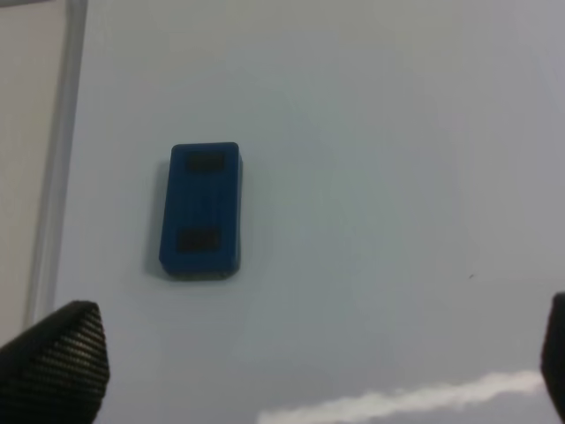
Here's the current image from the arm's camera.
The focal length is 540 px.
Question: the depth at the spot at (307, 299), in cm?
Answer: From the viewpoint of this photo, the spot at (307, 299) is 37.5 centimetres away.

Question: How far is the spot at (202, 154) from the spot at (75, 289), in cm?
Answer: Straight-line distance, the spot at (202, 154) to the spot at (75, 289): 13.8 centimetres.

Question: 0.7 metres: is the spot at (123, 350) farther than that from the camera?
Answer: nope

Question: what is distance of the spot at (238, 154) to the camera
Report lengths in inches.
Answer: The spot at (238, 154) lies at roughly 16.9 inches from the camera.

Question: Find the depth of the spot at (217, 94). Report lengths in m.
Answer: The distance between the lens and the spot at (217, 94) is 0.497 metres.

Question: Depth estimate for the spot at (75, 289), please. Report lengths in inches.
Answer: The depth of the spot at (75, 289) is 15.4 inches.

